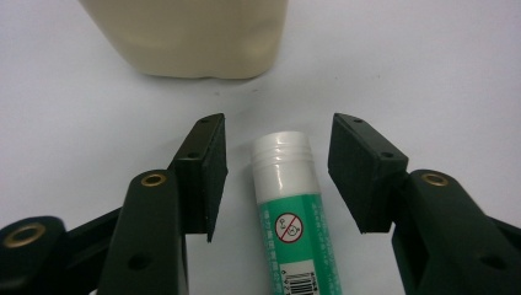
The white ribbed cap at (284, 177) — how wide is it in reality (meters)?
0.023 m
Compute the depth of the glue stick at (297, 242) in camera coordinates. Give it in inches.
3.6 in
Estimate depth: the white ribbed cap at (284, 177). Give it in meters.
0.100 m
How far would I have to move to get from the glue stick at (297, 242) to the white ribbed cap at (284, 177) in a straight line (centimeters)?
2.3 cm
